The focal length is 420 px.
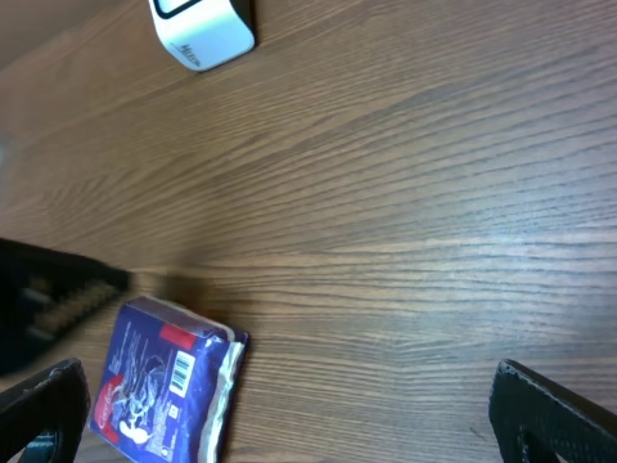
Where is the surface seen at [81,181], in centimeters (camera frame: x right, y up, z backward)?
(-29.7, 6.5, -52.8)

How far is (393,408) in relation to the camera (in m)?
0.31

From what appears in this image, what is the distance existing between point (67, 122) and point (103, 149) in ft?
0.34

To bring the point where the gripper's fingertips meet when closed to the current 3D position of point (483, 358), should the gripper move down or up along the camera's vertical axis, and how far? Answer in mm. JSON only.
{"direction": "down", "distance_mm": 51}

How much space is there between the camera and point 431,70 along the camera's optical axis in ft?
1.10

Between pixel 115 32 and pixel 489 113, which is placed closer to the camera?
pixel 489 113

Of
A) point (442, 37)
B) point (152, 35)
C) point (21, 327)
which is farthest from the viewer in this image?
point (152, 35)

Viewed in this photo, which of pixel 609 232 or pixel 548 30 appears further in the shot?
pixel 548 30

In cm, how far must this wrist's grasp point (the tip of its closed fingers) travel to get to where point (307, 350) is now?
25.8

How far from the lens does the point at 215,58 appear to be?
430 millimetres

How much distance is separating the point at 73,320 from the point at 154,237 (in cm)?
21.9

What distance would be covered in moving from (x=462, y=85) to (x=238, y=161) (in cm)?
21.1

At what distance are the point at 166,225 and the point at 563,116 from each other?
0.37 m

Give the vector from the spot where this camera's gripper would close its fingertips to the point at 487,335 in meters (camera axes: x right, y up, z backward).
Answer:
(0.126, -0.035, -0.192)

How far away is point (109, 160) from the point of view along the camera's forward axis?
506 millimetres

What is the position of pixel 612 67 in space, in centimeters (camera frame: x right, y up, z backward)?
(19.7, 10.7, -27.9)

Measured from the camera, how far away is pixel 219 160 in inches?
16.64

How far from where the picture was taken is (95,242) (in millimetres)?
494

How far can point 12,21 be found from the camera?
24.30 inches

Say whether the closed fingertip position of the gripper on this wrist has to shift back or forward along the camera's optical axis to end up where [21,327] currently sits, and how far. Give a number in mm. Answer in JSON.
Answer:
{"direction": "forward", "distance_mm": 119}

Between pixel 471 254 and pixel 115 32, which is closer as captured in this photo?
pixel 471 254

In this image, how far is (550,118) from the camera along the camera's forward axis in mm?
290

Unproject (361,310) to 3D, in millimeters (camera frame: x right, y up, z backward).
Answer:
(41, -62, -329)

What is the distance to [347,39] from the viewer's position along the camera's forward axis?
0.38 metres

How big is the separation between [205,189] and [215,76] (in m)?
0.13

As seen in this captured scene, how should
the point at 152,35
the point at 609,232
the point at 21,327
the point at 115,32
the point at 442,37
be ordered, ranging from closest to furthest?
the point at 21,327, the point at 609,232, the point at 442,37, the point at 152,35, the point at 115,32

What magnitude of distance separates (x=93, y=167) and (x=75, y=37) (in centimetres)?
22.5
